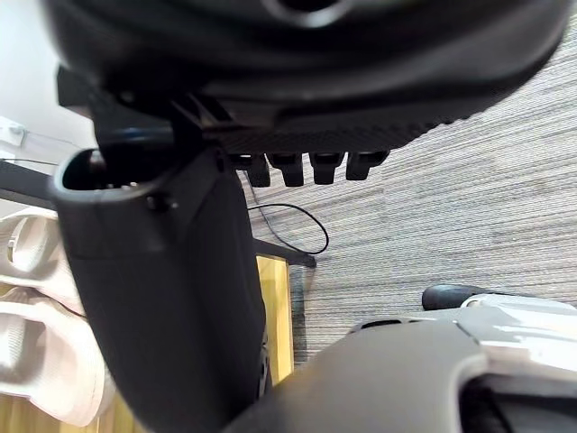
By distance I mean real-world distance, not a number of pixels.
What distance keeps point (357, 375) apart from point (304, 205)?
643 mm

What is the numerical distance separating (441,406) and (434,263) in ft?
1.75

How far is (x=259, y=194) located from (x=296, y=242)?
7.84 inches

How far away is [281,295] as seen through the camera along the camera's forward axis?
1.840 feet

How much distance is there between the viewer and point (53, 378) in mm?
230

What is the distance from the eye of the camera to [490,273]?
0.47 metres

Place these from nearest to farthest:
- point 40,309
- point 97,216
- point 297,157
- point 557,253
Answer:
point 97,216 → point 297,157 → point 40,309 → point 557,253

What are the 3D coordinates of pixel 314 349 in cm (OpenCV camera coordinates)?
(4.3, 28.3, 59.6)

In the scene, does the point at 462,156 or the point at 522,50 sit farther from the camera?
the point at 462,156

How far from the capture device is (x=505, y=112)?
521 millimetres

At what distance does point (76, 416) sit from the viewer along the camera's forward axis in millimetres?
207

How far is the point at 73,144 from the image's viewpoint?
1005mm

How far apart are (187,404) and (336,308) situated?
0.57 metres

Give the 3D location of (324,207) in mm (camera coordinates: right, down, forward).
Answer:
(73, -35, 672)

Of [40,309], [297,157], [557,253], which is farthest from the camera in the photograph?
[557,253]

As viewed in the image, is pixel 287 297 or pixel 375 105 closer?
pixel 375 105

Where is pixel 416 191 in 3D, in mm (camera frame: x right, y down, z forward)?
(257, -63, 570)

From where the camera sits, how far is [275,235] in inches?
28.56

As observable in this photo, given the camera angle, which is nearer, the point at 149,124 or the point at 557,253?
the point at 149,124

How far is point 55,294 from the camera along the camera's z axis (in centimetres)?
25.5

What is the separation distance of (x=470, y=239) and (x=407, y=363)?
0.53m

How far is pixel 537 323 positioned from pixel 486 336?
13.9 centimetres

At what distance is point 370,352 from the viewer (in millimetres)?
71
